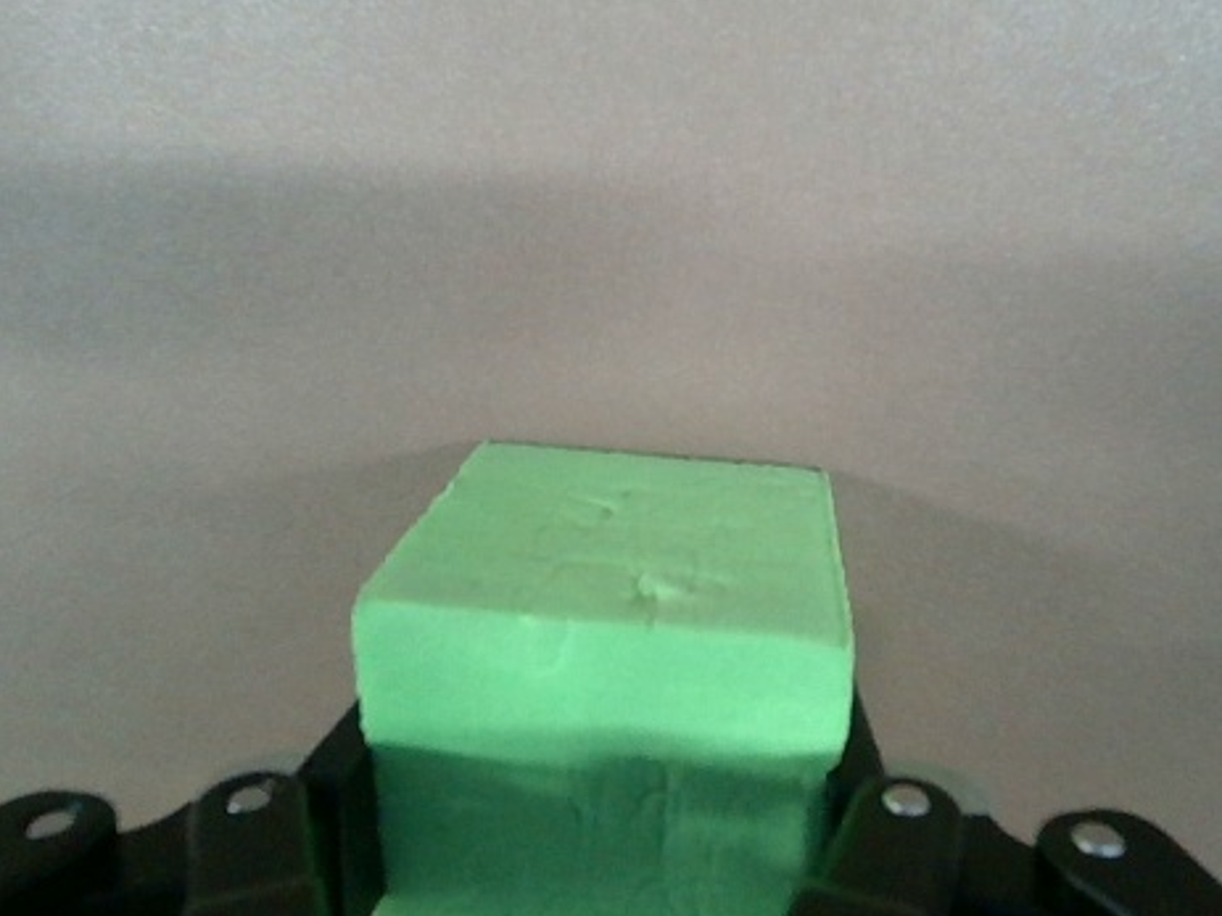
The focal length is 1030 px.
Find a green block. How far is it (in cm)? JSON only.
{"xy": [605, 648], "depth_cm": 11.7}
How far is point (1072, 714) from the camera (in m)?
0.180
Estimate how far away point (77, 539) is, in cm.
18.6
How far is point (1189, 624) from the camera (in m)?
0.175
